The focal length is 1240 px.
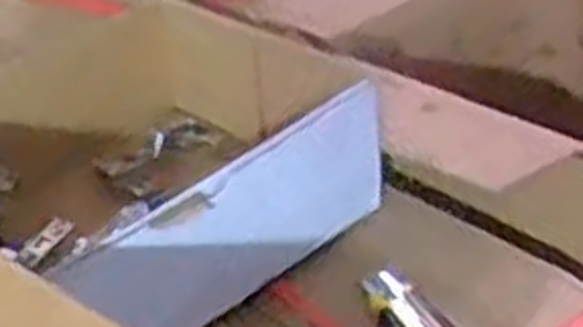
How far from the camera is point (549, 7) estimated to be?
1.141 meters

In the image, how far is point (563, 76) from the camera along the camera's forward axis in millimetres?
1167

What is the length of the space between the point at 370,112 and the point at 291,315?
5.40 inches

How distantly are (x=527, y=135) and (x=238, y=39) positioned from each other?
8.18 inches

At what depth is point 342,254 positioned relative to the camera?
0.784 m

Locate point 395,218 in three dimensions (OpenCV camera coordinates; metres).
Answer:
(0.067, 0.035, 0.801)

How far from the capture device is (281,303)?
29.69 inches

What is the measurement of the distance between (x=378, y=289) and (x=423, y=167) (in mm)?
115

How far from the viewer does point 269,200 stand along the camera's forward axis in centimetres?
71.8

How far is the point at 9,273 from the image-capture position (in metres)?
0.568

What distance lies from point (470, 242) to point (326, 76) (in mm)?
152

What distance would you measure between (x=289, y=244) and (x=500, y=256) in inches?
5.23

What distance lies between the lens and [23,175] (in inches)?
31.83

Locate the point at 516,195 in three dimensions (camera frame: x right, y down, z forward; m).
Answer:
(0.145, 0.021, 0.807)

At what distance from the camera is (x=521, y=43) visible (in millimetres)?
1186

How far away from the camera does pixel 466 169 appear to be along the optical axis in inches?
34.03

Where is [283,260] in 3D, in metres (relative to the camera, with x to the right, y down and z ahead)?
(-0.005, 0.060, 0.759)

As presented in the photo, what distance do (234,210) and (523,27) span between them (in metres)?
0.564
